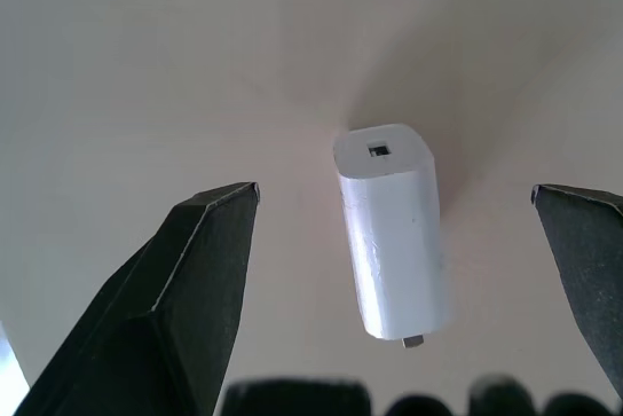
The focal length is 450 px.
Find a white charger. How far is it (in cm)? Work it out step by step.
Location: (392, 229)
Opposite edges: (348, 241), (439, 226)
Apparent size = √((439 − 348)² + (241 − 226)²) = 92 px
True size ≈ 2.2 cm
Depth = focal length × true size / apparent size = 450 × 2.2 / 92 = 10.8 cm
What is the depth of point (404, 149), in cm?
11.2
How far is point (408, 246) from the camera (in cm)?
10.8
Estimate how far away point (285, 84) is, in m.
0.125
